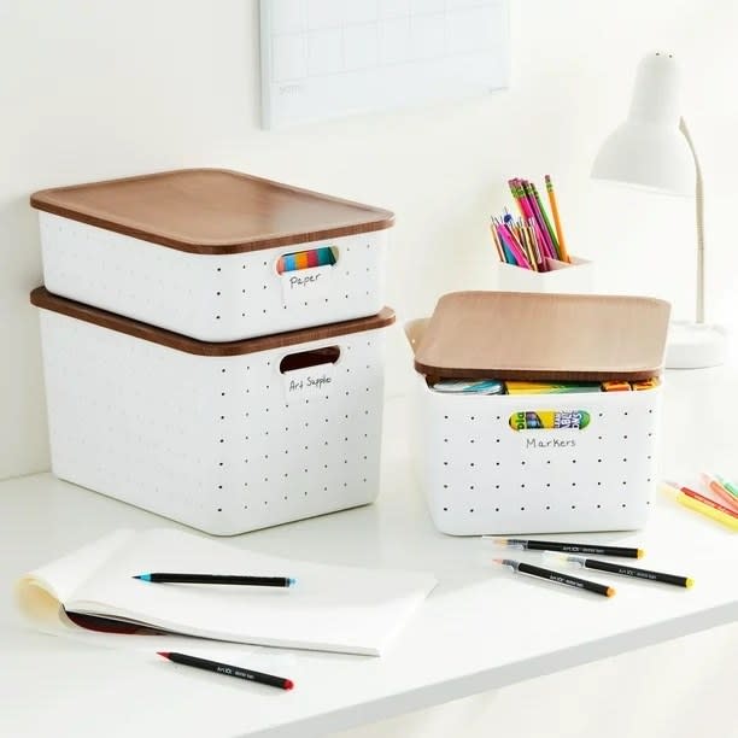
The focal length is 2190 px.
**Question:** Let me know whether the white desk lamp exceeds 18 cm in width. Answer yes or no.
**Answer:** no

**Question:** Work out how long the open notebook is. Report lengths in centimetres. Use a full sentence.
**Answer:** End to end, the open notebook spans about 39 cm.

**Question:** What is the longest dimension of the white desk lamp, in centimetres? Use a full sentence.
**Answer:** At full length, the white desk lamp measures close to 39 cm.

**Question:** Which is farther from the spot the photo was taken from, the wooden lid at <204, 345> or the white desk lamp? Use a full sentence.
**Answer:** Of the two, the wooden lid at <204, 345> and the white desk lamp, the farther is the white desk lamp.

